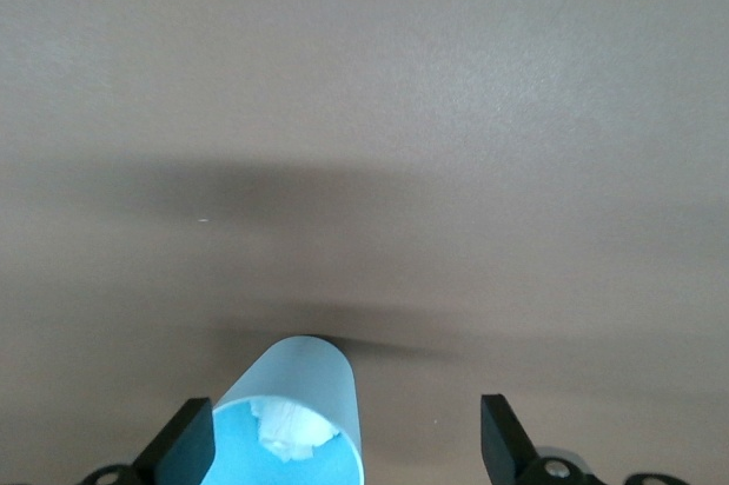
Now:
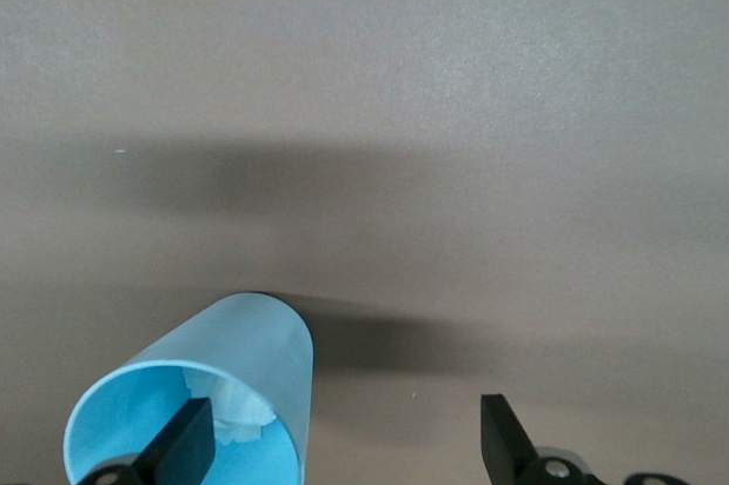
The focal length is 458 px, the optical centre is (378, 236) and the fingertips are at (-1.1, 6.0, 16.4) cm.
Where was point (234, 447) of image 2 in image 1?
[293, 465]
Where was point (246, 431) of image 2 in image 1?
[301, 450]
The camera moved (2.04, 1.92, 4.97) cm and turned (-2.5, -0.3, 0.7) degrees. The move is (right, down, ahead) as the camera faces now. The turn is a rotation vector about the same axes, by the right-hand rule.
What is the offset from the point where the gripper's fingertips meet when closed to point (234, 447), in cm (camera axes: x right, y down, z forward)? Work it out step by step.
Match in image 1: (293, 465)
Lens distortion: small
Without the rotation = (293, 465) rotated by (2.5, 0.3, -0.7) degrees = (300, 441)
Disparity in x = 300 - 234 = 66 px
Pixels from centre = 300 - 378 = -78 px
Depth = (focal length · move right - pixels from centre · move ahead) / disparity = (458 · 2.04 - (-78) · 4.97) / 66 = (934.32 - (-387.66)) / 66 = 1321.98 / 66 = 20.0 cm
Right of the camera ≈ -6.3 cm
Down from the camera ≈ 9.4 cm
Offset = (right, down, depth) - fingertips = (-6.3, 9.4, 20.0) - (-1.1, 6.0, 16.4) = (-5.2, 3.4, 3.6) cm
Between the fingers? no
